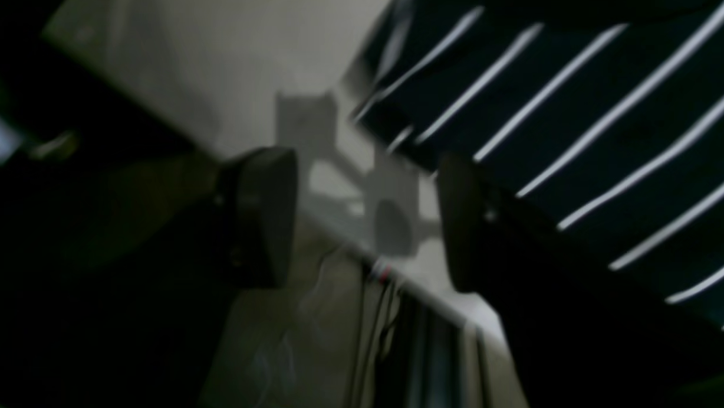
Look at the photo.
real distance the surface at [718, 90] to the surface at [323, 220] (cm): 23.5
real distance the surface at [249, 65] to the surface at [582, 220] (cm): 22.9
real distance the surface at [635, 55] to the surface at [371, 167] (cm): 15.2
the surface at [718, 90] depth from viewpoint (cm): 15.9
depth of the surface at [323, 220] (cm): 23.8
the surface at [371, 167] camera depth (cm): 21.4
